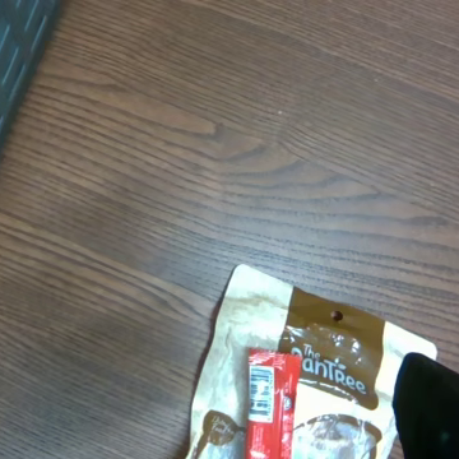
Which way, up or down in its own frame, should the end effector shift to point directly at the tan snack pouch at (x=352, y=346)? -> Down
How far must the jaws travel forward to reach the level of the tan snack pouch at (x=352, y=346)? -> About 5.7 inches
